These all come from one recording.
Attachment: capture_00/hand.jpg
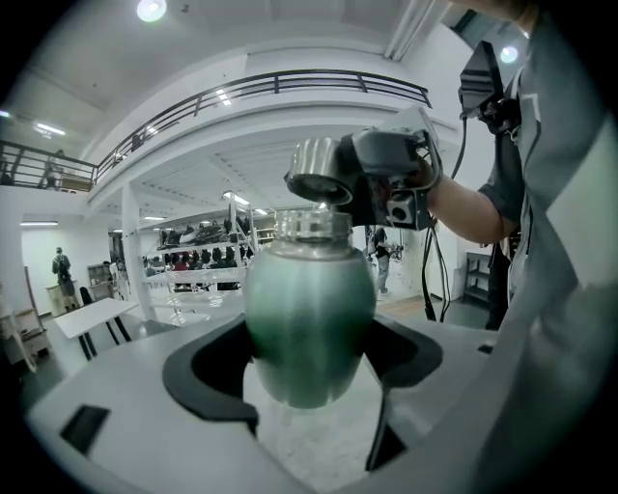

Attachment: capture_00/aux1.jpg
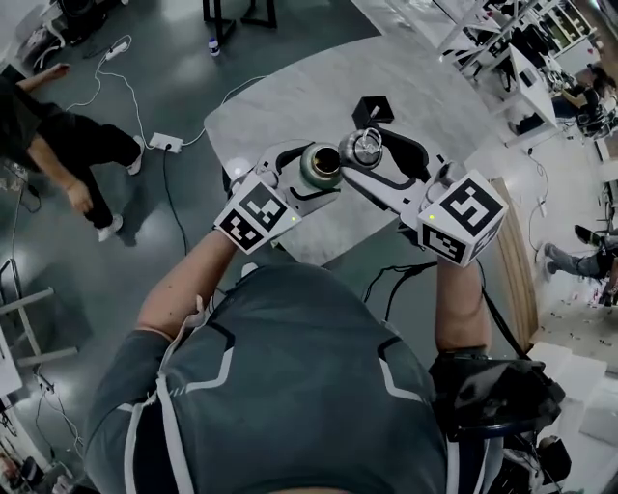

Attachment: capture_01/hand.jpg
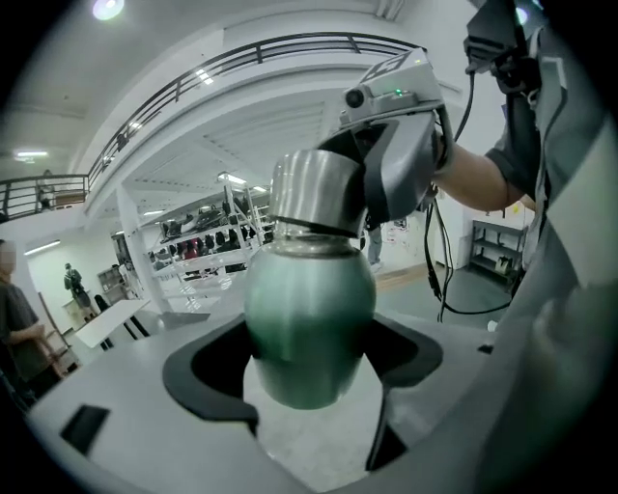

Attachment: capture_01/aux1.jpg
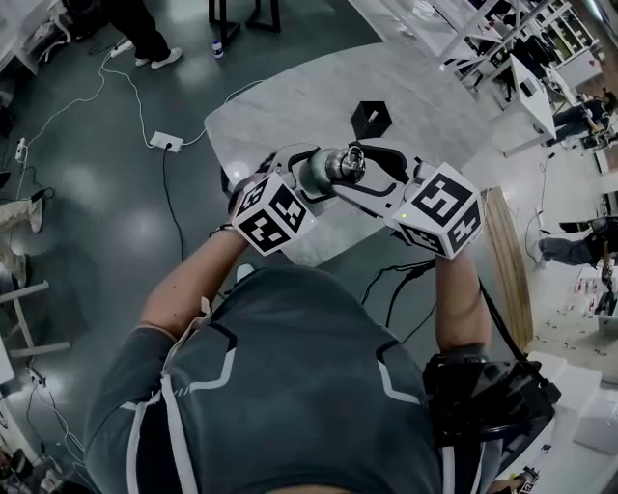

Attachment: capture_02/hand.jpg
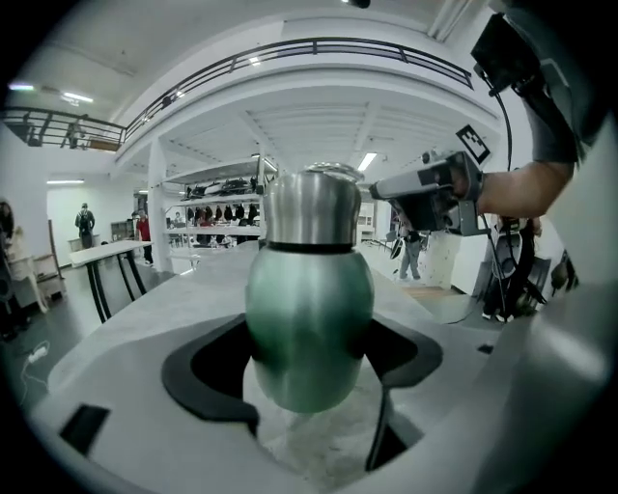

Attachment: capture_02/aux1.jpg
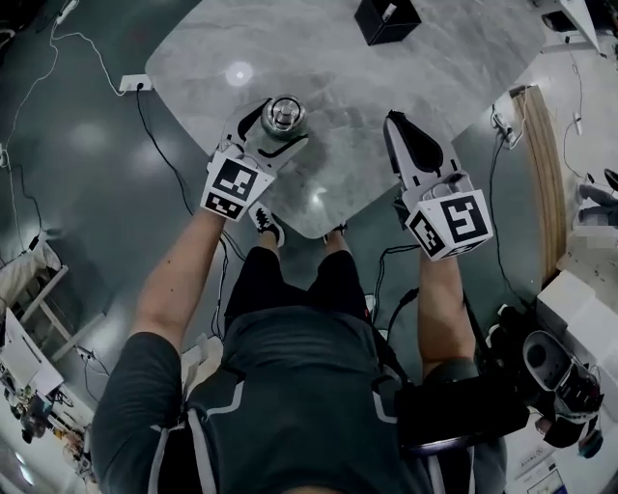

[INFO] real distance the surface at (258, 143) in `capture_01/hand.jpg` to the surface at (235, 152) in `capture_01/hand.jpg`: 0.5 meters.
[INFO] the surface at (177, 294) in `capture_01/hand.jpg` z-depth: 1.8 meters.
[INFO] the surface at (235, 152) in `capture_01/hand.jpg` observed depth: 2.5 meters.
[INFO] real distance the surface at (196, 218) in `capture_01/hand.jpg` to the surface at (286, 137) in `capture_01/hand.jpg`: 2.2 meters.
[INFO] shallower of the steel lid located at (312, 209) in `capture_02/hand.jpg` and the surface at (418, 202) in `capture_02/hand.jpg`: The steel lid located at (312, 209) in `capture_02/hand.jpg`.
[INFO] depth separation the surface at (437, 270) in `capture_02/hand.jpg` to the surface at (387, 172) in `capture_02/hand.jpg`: 2.5 meters.
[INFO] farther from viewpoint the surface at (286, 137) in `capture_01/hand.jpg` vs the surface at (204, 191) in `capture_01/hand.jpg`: The surface at (204, 191) in `capture_01/hand.jpg`.
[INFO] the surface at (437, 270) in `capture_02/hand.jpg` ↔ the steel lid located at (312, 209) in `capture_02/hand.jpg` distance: 3.3 meters.
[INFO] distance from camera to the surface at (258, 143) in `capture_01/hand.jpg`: 2.5 meters.
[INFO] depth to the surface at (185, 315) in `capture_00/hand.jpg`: 2.1 meters.
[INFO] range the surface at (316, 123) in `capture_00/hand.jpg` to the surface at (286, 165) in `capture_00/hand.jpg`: 1.6 meters.
